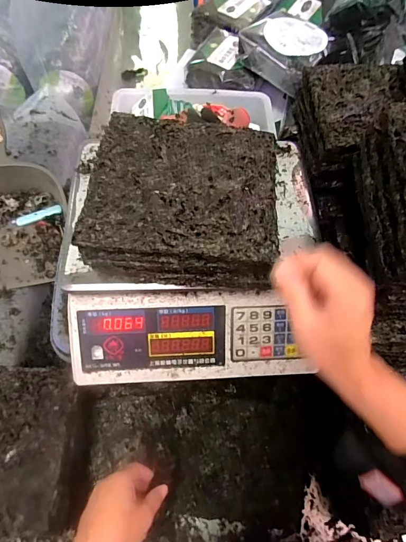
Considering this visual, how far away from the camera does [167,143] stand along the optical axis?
15.38 inches

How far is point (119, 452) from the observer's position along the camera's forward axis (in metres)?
0.492

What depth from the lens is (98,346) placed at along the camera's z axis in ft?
1.401

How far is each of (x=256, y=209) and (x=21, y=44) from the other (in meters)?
0.868

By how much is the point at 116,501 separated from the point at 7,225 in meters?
0.522

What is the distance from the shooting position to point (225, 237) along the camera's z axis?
1.107 feet

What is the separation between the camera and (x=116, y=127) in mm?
397

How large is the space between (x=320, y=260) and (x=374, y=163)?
18.0 centimetres

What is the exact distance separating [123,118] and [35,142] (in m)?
0.451

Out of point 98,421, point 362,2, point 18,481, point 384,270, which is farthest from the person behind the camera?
point 362,2

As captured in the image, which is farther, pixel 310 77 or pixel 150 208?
pixel 310 77

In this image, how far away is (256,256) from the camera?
331 mm

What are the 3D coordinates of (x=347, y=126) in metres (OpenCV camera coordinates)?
(0.198, -0.198, 0.465)

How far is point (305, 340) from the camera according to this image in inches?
10.80

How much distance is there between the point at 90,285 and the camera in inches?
15.61

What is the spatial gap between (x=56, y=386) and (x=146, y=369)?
11.9 cm

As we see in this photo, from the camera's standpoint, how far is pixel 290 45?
2.535 ft

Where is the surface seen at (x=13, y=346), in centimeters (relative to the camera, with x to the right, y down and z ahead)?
(-31.7, 12.7, 56.8)

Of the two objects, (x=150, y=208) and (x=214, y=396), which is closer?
(x=150, y=208)

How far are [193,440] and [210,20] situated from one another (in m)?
1.059

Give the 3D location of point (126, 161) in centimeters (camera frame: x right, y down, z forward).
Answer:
(-8.5, -12.2, 37.6)

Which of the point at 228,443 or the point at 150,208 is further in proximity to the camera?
the point at 228,443

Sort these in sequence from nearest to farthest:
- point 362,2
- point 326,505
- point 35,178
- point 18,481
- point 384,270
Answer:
point 384,270
point 18,481
point 326,505
point 35,178
point 362,2
